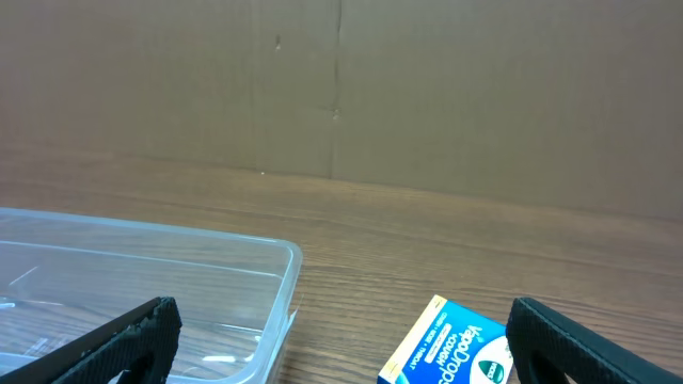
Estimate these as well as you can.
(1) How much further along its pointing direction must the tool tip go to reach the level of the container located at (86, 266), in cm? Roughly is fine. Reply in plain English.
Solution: Ignoring sideways offset, the container located at (86, 266) is ahead of the fingertips along the approach axis by 19 centimetres.
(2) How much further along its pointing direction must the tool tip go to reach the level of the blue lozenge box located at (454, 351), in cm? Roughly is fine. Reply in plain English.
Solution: Ignoring sideways offset, the blue lozenge box located at (454, 351) is ahead of the fingertips along the approach axis by 13 centimetres.
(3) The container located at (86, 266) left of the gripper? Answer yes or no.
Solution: Yes.
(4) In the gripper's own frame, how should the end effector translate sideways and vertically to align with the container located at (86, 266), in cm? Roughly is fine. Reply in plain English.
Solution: To center the container located at (86, 266) on the tool axis, the gripper moves 24 centimetres to the left and 13 centimetres down.
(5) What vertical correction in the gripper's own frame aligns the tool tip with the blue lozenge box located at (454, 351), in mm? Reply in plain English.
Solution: The up/down move of the end effector in its own frame that lines it up with the blue lozenge box located at (454, 351) is 163 millimetres down.
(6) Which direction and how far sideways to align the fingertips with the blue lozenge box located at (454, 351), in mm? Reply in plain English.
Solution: The left/right gap between the gripper fingers and the blue lozenge box located at (454, 351) measures 93 millimetres to the right.
